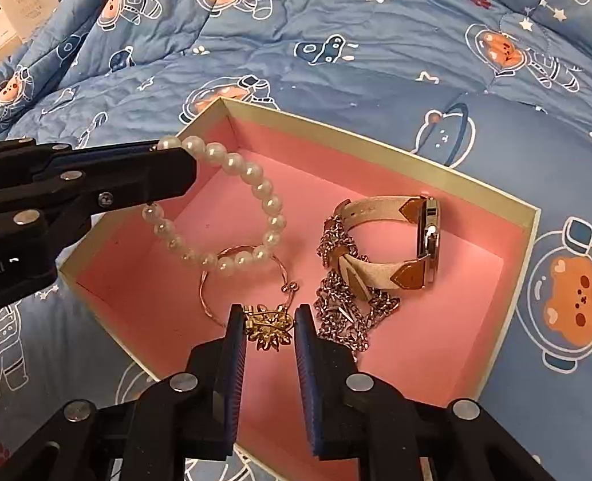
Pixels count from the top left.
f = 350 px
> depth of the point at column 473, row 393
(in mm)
About 104 millimeters
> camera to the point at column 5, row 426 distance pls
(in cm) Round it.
About 15 centimeters
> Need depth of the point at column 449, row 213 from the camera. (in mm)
About 173 millimeters
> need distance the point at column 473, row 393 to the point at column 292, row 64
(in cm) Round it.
About 29 centimeters
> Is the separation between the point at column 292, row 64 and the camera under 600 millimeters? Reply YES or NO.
YES
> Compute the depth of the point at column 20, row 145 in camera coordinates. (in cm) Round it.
About 11 centimeters
